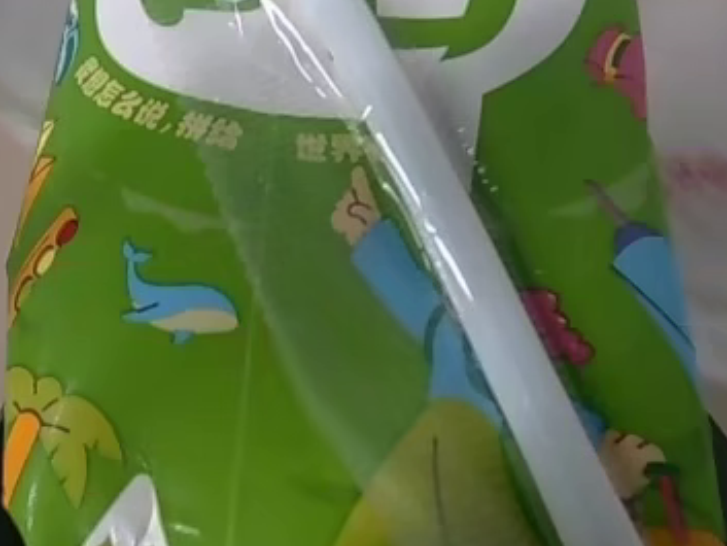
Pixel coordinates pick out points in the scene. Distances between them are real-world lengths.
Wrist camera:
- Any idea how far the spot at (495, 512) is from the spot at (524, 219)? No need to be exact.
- about 2 cm
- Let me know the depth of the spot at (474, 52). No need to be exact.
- about 7 cm
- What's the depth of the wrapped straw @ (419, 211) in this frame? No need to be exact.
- about 6 cm
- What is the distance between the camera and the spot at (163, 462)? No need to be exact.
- about 6 cm
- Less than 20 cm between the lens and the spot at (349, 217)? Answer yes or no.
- yes
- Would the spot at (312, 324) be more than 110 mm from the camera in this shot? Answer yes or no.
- no
